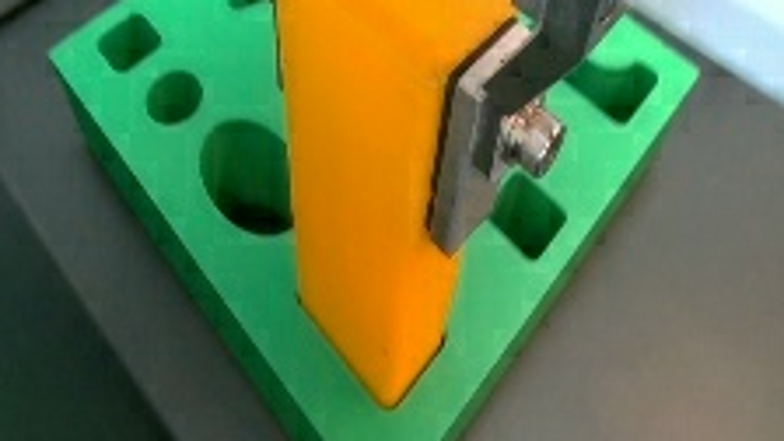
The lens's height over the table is 24 cm.
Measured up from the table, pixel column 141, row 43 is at 3 cm.
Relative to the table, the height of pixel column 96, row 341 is 0 cm.
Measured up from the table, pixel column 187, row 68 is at 5 cm.
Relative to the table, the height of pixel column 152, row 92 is 5 cm.
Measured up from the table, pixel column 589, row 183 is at 5 cm.
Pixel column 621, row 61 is 5 cm above the table.
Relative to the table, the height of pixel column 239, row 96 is 5 cm.
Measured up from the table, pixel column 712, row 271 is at 0 cm.
